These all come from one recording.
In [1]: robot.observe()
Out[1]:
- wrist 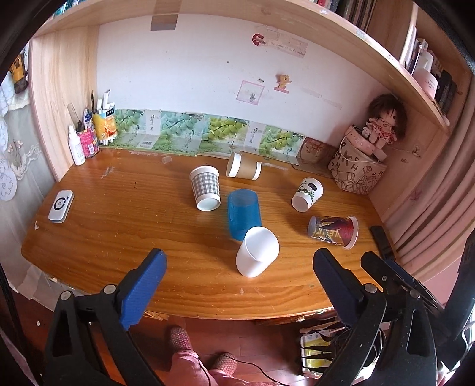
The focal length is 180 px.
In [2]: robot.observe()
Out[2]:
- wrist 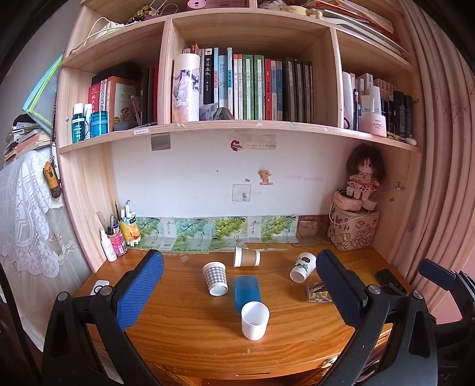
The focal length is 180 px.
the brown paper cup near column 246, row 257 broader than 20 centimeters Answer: no
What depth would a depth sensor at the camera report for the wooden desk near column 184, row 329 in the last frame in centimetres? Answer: roughly 35.1 centimeters
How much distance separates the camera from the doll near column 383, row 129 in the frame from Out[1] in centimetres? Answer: roughly 46.2 centimeters
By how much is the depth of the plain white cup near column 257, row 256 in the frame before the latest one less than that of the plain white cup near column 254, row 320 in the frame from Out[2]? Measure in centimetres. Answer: 4.2 centimeters
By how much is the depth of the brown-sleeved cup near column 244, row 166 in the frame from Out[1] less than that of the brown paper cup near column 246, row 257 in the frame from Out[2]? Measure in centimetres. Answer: 9.2 centimeters
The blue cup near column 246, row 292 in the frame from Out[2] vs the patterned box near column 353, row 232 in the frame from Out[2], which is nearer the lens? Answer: the blue cup
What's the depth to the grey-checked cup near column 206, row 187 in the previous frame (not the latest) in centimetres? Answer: roughly 38.6 centimeters
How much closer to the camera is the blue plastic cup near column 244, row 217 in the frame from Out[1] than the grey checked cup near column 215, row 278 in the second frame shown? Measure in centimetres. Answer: 10.7 centimeters
